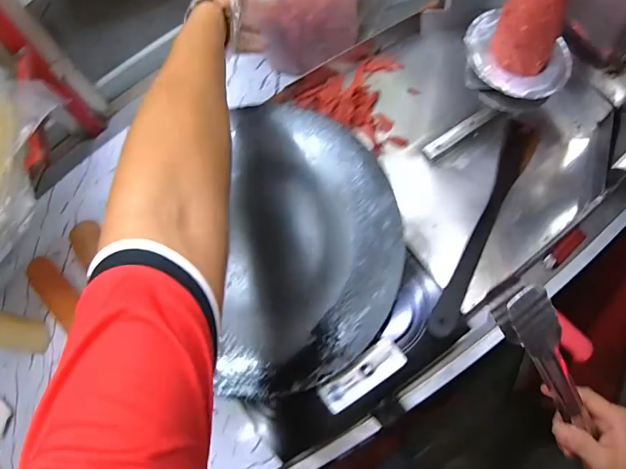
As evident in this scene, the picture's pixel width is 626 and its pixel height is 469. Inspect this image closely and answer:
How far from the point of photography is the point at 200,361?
0.239m

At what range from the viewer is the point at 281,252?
54.5cm

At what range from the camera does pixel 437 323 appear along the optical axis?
0.461 m

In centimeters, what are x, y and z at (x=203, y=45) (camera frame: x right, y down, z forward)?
(-10.7, -17.5, 38.0)

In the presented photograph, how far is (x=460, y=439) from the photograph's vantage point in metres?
1.480

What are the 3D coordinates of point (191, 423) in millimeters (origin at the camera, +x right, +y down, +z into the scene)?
(-68, 102, 219)

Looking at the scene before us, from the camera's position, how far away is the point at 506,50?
431mm

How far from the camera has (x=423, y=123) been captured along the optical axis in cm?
86.1

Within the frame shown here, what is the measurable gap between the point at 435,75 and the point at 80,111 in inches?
27.21

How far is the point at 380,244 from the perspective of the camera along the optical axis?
45.3 cm

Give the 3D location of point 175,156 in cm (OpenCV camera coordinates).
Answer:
(-9.6, -5.2, 29.2)

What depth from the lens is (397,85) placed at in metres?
0.833

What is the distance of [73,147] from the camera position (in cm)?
74.1

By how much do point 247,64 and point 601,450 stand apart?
759mm
